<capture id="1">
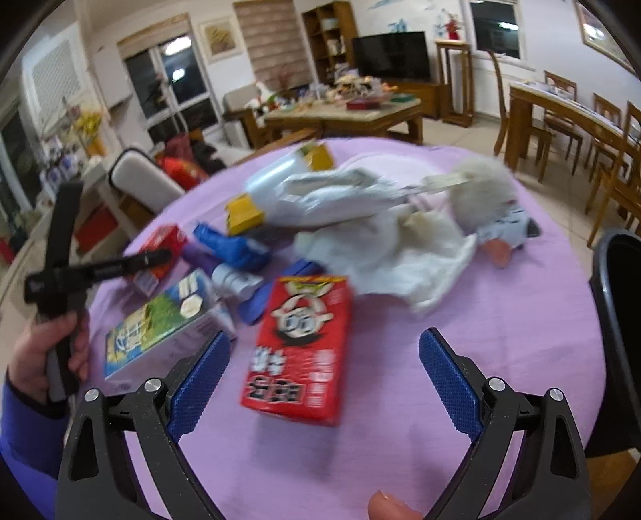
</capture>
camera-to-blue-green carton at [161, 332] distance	0.14 m
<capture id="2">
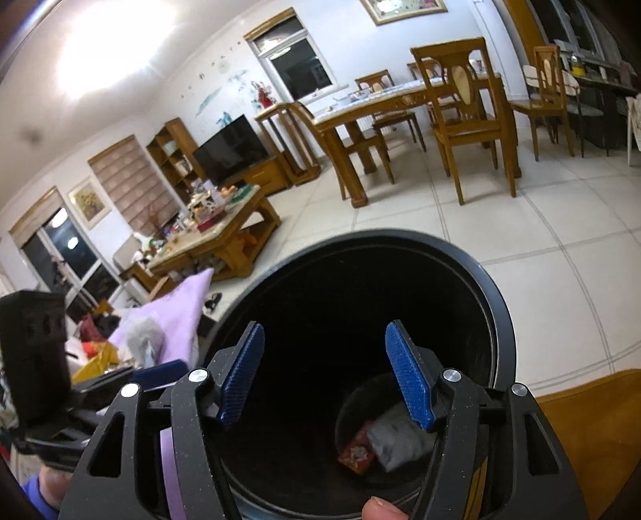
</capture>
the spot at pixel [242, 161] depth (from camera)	3.34 m
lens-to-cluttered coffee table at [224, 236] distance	1.80 m
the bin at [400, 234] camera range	0.22 m
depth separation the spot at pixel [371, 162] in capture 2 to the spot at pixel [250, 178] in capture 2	0.86 m
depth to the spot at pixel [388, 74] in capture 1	2.64 m
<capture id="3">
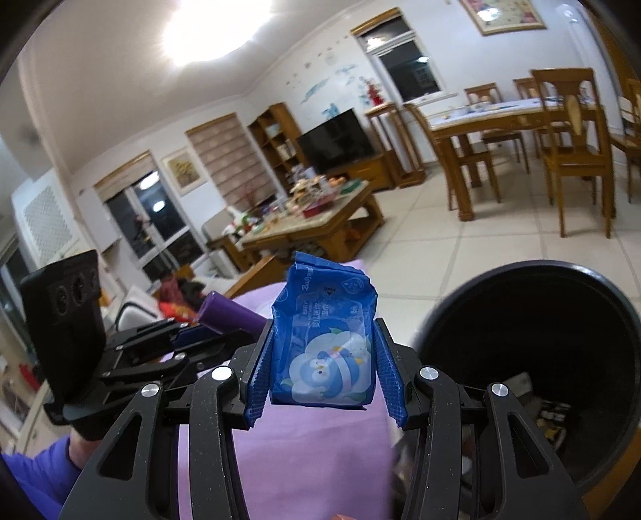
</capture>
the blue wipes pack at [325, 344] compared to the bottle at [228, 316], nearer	the blue wipes pack
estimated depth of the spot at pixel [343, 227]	2.24 m
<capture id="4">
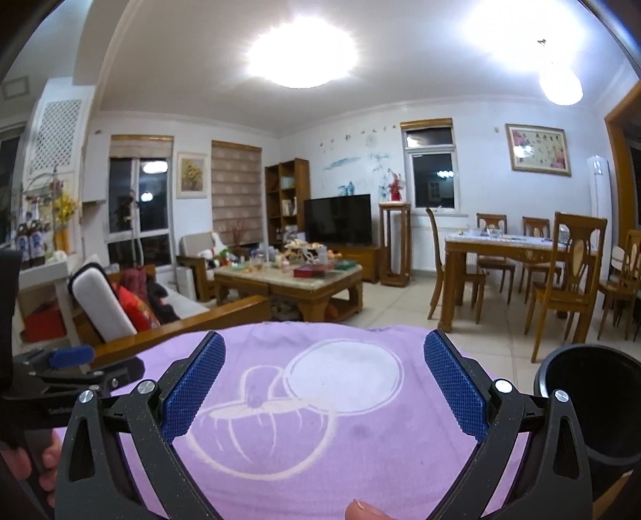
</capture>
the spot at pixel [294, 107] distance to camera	3.47 m
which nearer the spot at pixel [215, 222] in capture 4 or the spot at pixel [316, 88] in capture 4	the spot at pixel [316, 88] in capture 4
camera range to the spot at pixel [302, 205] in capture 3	2.41 m
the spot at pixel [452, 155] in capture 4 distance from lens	3.06 m
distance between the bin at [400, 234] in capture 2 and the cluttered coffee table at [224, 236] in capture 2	1.79 m
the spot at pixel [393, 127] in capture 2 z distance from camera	2.99 m
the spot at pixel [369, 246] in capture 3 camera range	2.24 m
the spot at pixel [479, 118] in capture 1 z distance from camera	2.40 m
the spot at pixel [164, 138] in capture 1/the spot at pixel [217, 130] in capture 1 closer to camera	the spot at pixel [164, 138] in capture 1
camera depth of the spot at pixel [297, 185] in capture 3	2.63 m
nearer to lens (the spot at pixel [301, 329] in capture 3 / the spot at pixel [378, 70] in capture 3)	the spot at pixel [301, 329] in capture 3
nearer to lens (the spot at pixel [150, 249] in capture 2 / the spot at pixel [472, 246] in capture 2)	the spot at pixel [472, 246] in capture 2
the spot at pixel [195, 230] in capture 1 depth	0.20 m
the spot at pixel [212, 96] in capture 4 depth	2.69 m
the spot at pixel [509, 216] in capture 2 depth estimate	1.18 m
